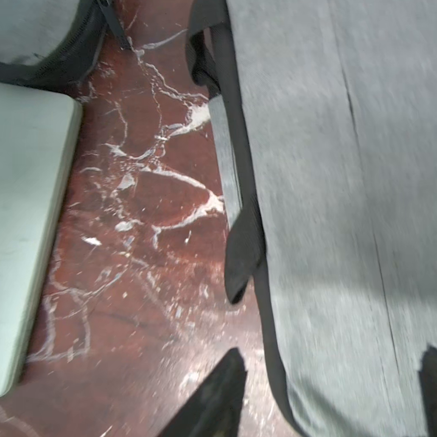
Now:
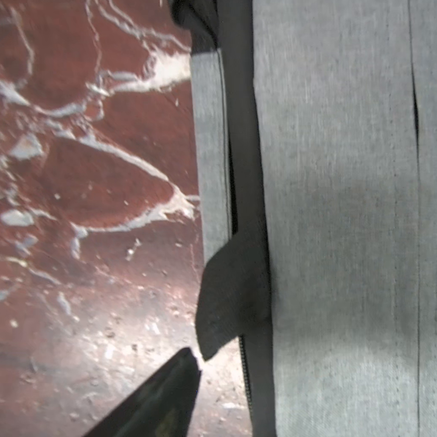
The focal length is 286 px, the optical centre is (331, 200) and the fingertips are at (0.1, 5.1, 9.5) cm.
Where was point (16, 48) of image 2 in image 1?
[118, 124]
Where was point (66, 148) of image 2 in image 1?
[146, 178]
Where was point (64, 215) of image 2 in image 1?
[148, 220]
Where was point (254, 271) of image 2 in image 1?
[251, 231]
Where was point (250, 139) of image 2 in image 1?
[243, 144]
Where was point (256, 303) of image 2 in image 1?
[253, 252]
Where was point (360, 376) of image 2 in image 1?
[341, 307]
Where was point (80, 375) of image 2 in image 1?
[162, 329]
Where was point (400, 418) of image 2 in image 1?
[378, 342]
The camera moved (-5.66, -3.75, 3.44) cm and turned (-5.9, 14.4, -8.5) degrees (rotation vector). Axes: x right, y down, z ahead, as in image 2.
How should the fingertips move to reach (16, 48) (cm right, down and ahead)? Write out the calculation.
Same point in image 1: (118, 124)
Lens distortion: small
With the camera's turn undone = (118, 124) rotated by (5.9, -14.4, 8.5) degrees = (-16, 17)
Shift in x = -16 − 16 = -32 px
Pixels from centre = -16 − 331 = -347 px
Depth = (focal length × move right − pixels from centre × move ahead) ÷ shift = (286 × (-5.66) − (-347) × 3.44) ÷ (-32) = (-1618.76 − (-1193.68)) ÷ (-32) = -425.08 ÷ (-32) = 13.3 cm
Right of the camera ≈ -14.7 cm
Down from the camera ≈ -6.7 cm
From the fingertips = (right, down, depth) − fingertips = (-14.7, -6.7, 13.3) − (0.1, 5.1, 9.5) = (-14.8, -11.8, 3.8) cm
Between the fingers? no
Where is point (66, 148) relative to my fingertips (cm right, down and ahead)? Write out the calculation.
Same point in image 1: (146, 178)
Lens distortion: small
With the camera's turn undone = (146, 178) rotated by (5.9, -14.4, 8.5) degrees = (25, 98)
Shift in y = 98 − 148 = -50 px
Pixels from centre = 98 − 200 = -102 px
Depth = (focal length × move down − pixels from centre × move ahead) ÷ shift = (286 × (-3.75) − (-102) × 3.44) ÷ (-50) = (-1072.5 − (-350.88)) ÷ (-50) = -721.62 ÷ (-50) = 14.4 cm
Right of the camera ≈ -13.4 cm
Down from the camera ≈ -2.4 cm
From the fingertips = (right, down, depth) − fingertips = (-13.4, -2.4, 14.4) − (0.1, 5.1, 9.5) = (-13.5, -7.5, 4.9) cm
Between the fingers? no
